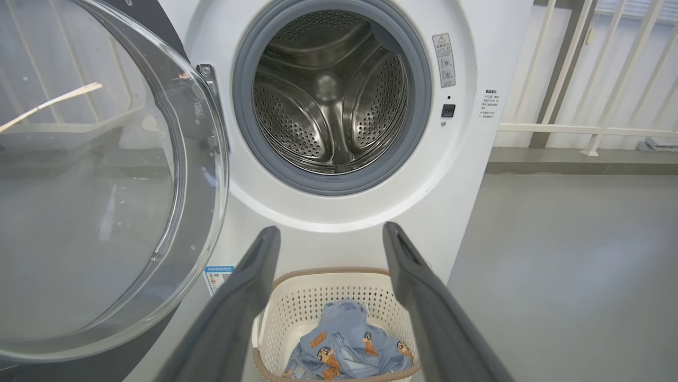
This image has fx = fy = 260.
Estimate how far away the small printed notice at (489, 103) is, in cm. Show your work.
Real span ~ 4.5 cm
Edges: (487, 118), (492, 90)
Span in pixels = sqrt((492 - 487)**2 + (118 - 90)**2) = 28 px
Depth = focal length * real span / span in pixels = 260 * 4.5 / 28 = 41.8 cm
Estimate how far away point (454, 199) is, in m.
0.514
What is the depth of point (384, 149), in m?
0.497
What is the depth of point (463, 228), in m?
0.552
